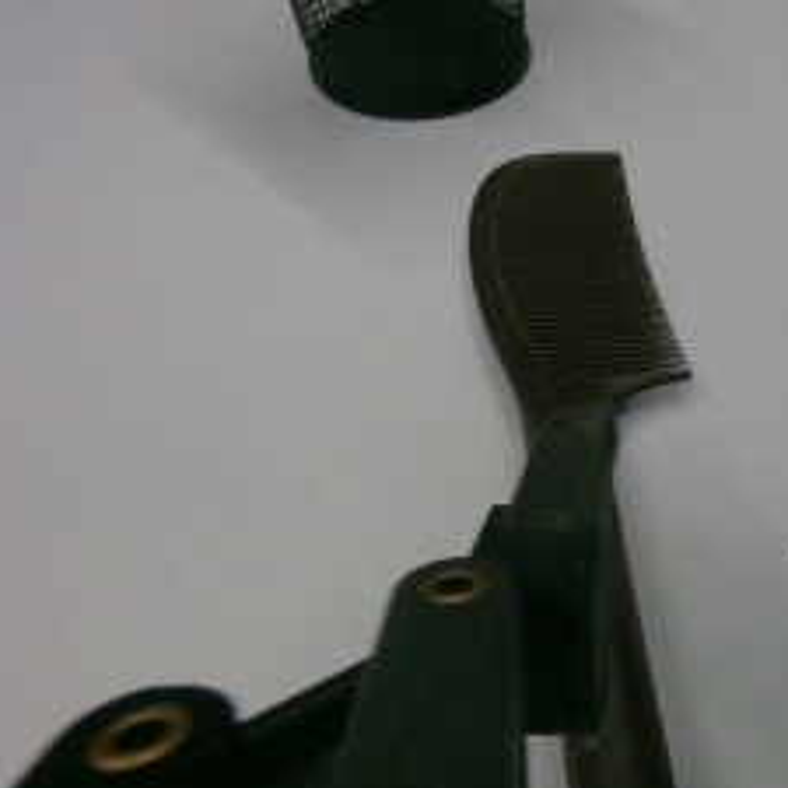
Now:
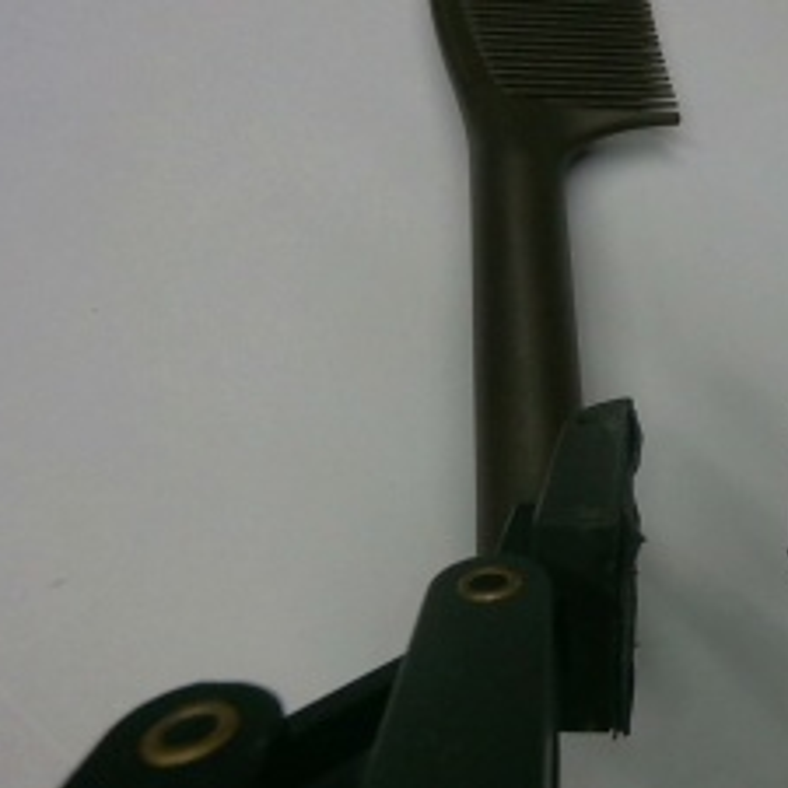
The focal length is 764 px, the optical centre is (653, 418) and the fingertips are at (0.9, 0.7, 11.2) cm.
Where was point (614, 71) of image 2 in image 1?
[631, 341]
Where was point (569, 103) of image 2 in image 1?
[600, 371]
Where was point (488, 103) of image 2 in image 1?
[534, 380]
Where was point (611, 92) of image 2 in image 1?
[632, 359]
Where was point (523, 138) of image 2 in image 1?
[568, 400]
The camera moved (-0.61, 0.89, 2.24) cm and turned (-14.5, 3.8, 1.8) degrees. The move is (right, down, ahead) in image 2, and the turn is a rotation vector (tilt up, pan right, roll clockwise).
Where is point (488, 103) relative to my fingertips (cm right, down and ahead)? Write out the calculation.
Match in image 1: (534, 380)
Lens distortion: small
Without the rotation = (534, 380) rotated by (14.5, -3.8, -1.8) degrees = (470, 182)
Parallax in y = 182 - 103 = 79 px
Pixels from centre = 182 - 418 = -236 px
Depth = (focal length · move down - pixels from centre · move ahead) / parallax = (764 · 0.89 - (-236) · 2.24) / 79 = (679.96 - (-528.64)) / 79 = 1208.6 / 79 = 15.3 cm
Right of the camera = (x - centre x) · depth / focal length = (488 - 653) · 15.3 / 764 = -3.3 cm
Down from the camera = (y - centre y) · depth / focal length = (103 - 418) · 15.3 / 764 = -6.3 cm
From the fingertips = (right, down, depth) - fingertips = (-3.3, -6.3, 15.3) - (0.9, 0.7, 11.2) = (-4.2, -7.0, 4.1) cm
Between the fingers? no
